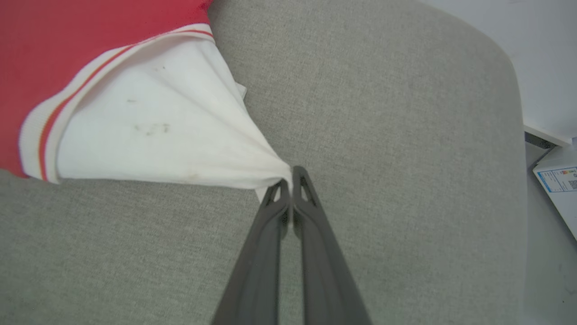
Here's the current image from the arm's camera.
Along the camera's viewing axis, point 470,146 is 21 centimetres out.
Looking at point 87,287 and point 424,240, what sits nearer the lens is point 87,287.
Depth-wise, of point 467,109 and point 169,297, the nearer is point 169,297.
